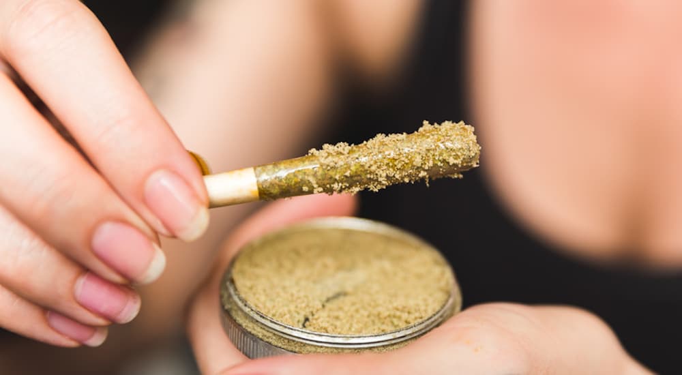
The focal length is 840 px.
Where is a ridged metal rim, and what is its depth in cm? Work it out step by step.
Pixel: (327, 337)
Edge pixels: (229, 296), (458, 292)
Size in the image = √((458 - 229)² + (296 - 292)²) = 229 px
Real size ≈ 5.2 cm
Depth = focal length · real size / size in the image = 840 · 5.2 / 229 = 19.1 cm
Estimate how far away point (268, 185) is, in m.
0.19
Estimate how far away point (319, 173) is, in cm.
18.7
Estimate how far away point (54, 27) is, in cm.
19.0
